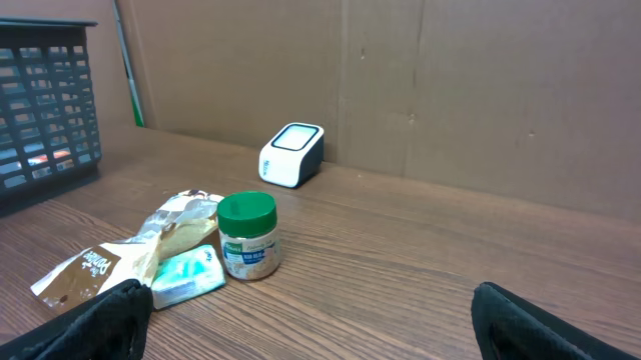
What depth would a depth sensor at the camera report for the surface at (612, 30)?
17.1 inches from the camera.

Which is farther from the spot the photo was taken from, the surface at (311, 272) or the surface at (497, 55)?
The surface at (497, 55) is more distant.

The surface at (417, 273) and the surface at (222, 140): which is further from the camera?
The surface at (222, 140).

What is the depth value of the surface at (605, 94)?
Around 18.1 inches.

